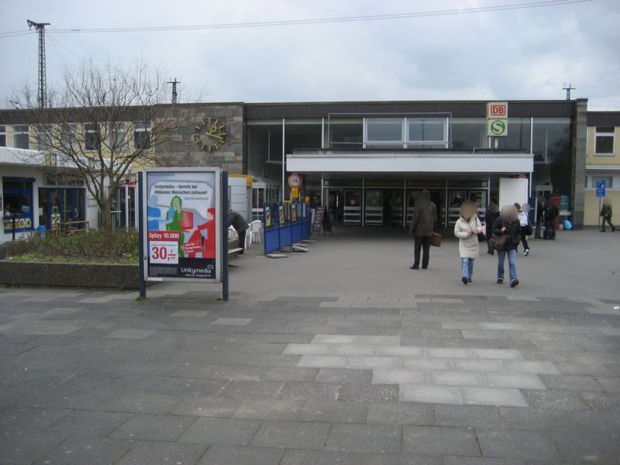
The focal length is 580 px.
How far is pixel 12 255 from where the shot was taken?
39.4 feet

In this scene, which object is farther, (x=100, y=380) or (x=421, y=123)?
(x=421, y=123)

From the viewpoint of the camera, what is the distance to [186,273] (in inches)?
364

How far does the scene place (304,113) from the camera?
3166 cm

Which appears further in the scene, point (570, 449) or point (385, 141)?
point (385, 141)

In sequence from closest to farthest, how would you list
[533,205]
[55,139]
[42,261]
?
[42,261], [55,139], [533,205]

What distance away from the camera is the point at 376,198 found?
32906 millimetres

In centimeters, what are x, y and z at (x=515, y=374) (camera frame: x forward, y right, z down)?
(546, 195, 135)

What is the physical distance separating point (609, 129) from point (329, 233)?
19.5 metres

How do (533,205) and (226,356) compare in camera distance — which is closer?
(226,356)

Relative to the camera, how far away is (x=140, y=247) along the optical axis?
9320 millimetres

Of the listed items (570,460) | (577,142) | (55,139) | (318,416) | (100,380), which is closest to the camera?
(570,460)

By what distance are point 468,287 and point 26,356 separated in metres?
7.63

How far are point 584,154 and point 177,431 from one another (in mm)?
31731

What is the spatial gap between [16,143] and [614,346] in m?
32.0

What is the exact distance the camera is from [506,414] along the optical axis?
14.8 ft

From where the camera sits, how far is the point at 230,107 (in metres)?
31.8

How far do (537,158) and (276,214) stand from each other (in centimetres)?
2041

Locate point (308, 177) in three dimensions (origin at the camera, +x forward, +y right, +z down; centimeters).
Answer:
(3127, -6, -301)

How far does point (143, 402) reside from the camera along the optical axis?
15.9ft

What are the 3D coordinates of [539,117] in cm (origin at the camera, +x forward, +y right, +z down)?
(3120, 1247, -624)

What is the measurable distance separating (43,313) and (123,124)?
954 centimetres

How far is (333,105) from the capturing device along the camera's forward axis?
31188 millimetres
